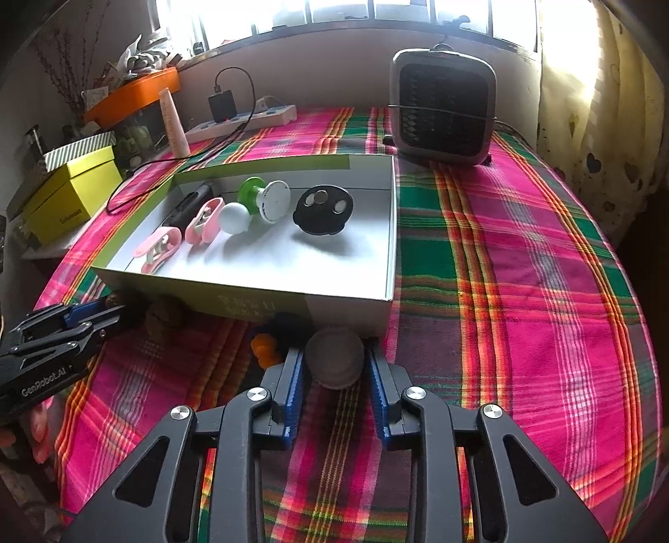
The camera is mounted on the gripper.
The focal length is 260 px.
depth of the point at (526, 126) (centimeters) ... 40.6
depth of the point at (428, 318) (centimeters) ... 13.6
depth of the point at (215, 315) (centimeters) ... 14.6
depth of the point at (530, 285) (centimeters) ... 13.9
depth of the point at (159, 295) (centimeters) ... 14.4
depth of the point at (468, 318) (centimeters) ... 13.2
